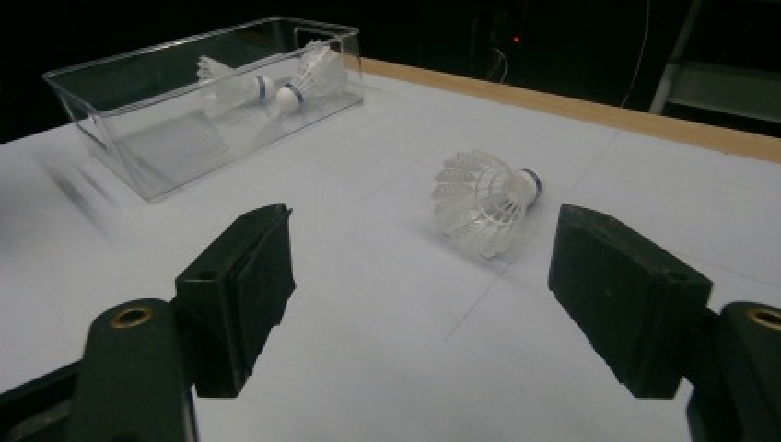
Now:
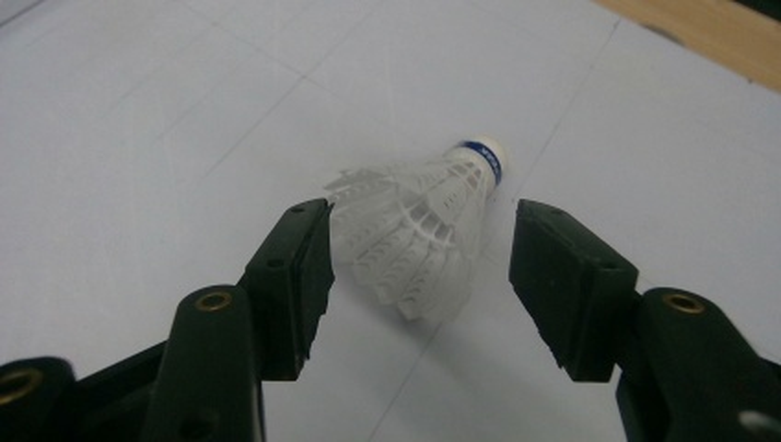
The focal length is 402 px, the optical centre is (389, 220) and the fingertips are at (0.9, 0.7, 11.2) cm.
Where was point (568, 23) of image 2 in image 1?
[583, 133]
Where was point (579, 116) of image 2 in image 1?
[596, 173]
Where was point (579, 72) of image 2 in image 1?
[593, 154]
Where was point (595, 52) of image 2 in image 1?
[604, 145]
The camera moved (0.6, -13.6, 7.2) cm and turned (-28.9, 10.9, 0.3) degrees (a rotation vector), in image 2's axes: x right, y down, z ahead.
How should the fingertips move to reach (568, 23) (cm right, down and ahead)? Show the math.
In image 1: (583, 133)
Lens distortion: small
Without the rotation = (583, 133) rotated by (28.9, -10.9, -0.3) degrees = (533, -112)
Shift in y = -112 − 23 = -135 px
Pixels from centre = -112 − 220 = -332 px
Depth = (focal length × move down − pixels from centre × move ahead) / shift = (402 × (-13.6) − (-332) × 7.2) / (-135) = (-5467.2 − (-2390.4)) / (-135) = -3076.8 / (-135) = 22.8 cm
Right of the camera = (x − centre x) × depth / focal length = (568 − 389) × 22.8 / 402 = 10.2 cm
Down from the camera = (y − centre y) × depth / focal length = (23 − 220) × 22.8 / 402 = -11.2 cm
From the fingertips = (right, down, depth) − fingertips = (10.2, -11.2, 22.8) − (0.9, 0.7, 11.2) = (9.3, -11.9, 11.6) cm
Between the fingers? no
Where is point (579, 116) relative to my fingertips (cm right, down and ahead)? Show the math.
In image 1: (596, 173)
Lens distortion: small
Without the rotation = (596, 173) rotated by (28.9, -10.9, -0.3) degrees = (537, -54)
Shift in y = -54 − 116 = -170 px
Pixels from centre = -54 − 220 = -274 px
Depth = (focal length × move down − pixels from centre × move ahead) / shift = (402 × (-13.6) − (-274) × 7.2) / (-170) = (-5467.2 − (-1972.8)) / (-170) = -3494.4 / (-170) = 20.6 cm
Right of the camera = (x − centre x) × depth / focal length = (579 − 389) × 20.6 / 402 = 9.7 cm
Down from the camera = (y − centre y) × depth / focal length = (116 − 220) × 20.6 / 402 = -5.3 cm
From the fingertips = (right, down, depth) − fingertips = (9.7, -5.3, 20.6) − (0.9, 0.7, 11.2) = (8.8, -6.0, 9.4) cm
Between the fingers? no
